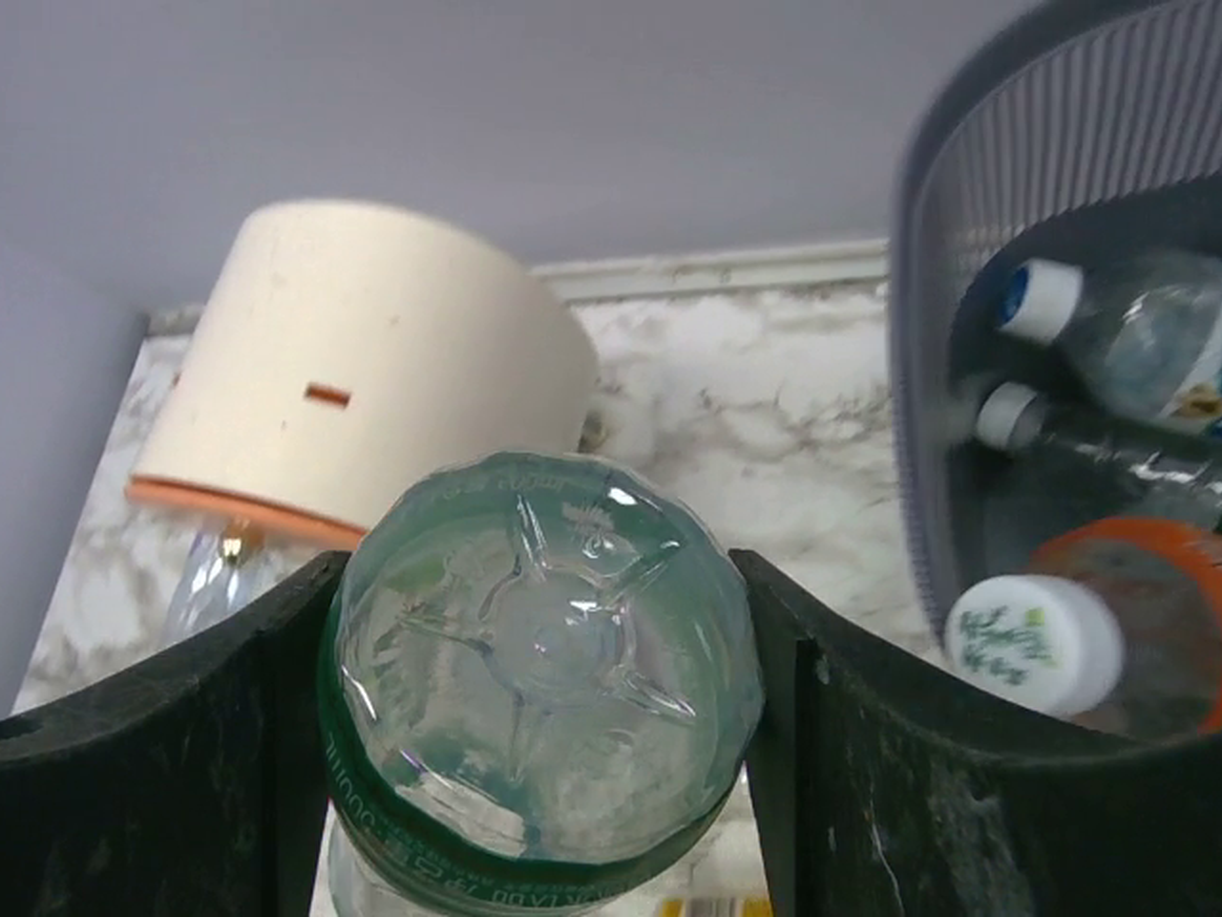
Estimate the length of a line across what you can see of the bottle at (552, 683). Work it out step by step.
Actual span ≈ 5.8 cm
Endpoints: (319, 683), (758, 683)
Span in the image = 758 - 319 = 439 px
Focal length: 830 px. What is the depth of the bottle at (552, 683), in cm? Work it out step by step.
Depth = focal length · actual span / span in the image = 830 · 5.8 / 439 = 11.0 cm
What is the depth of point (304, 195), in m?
0.652
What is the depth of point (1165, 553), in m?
0.196
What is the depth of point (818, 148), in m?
0.503
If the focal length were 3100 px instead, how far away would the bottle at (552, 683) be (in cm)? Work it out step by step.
Depth = focal length · actual span / span in the image = 3100 · 5.8 / 439 = 41.0 cm
